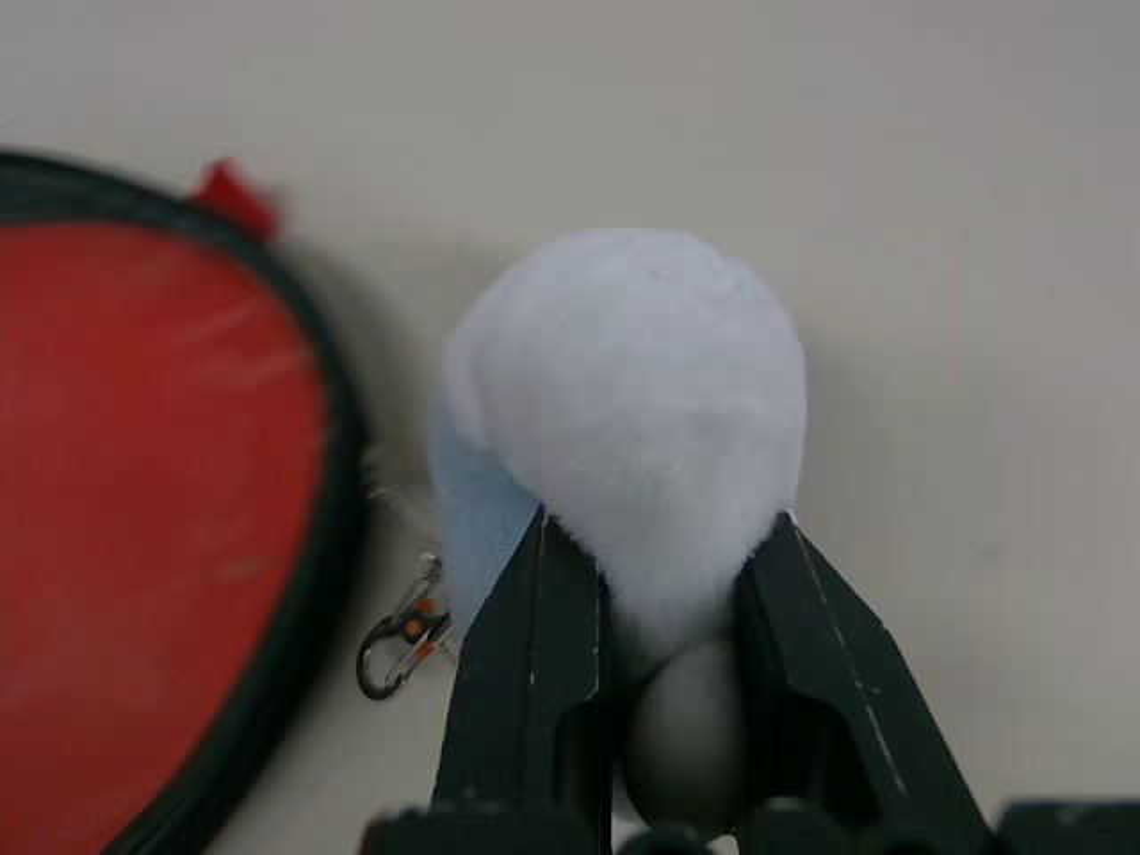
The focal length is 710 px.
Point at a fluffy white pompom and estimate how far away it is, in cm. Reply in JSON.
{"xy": [633, 430], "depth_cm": 6.8}
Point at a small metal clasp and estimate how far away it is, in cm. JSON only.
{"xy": [396, 645], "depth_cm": 15.8}
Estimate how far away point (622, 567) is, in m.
0.069
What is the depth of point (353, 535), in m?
0.164
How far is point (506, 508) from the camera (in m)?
0.087
